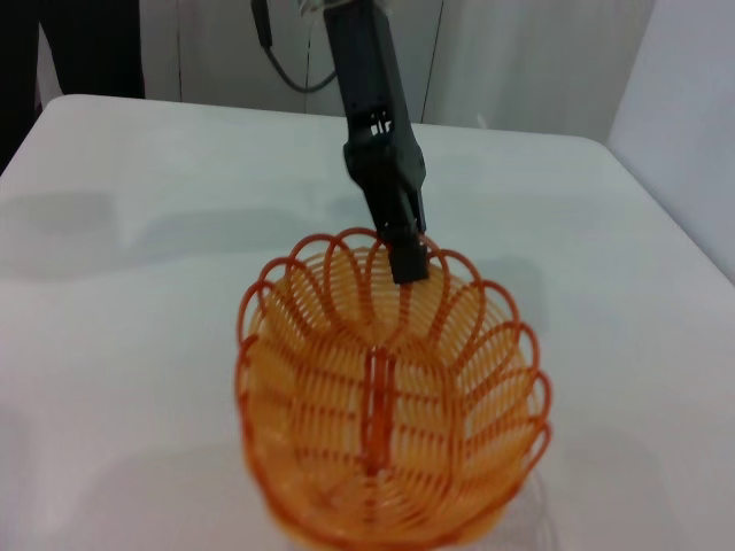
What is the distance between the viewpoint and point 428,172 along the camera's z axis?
27.68 inches

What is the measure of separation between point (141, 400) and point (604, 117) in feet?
2.30

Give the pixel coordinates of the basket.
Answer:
(385, 424)

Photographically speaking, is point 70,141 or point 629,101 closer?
point 70,141

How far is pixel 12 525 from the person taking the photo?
1.059 ft

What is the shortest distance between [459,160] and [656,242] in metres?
0.21

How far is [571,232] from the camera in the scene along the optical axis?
65.1 cm

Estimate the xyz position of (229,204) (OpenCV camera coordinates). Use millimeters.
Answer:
(-123, -62, 588)

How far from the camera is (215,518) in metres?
0.34

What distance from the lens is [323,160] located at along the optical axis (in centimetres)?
68.7

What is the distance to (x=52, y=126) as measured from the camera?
0.65 m

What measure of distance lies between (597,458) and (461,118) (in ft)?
4.03

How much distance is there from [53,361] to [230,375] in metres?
0.10

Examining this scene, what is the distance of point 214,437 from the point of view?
0.38 m

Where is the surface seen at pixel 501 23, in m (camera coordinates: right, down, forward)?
(0.234, -0.474, 1.304)

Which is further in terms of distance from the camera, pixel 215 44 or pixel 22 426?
pixel 215 44

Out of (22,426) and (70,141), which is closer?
(22,426)

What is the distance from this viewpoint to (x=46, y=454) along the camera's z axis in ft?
1.18
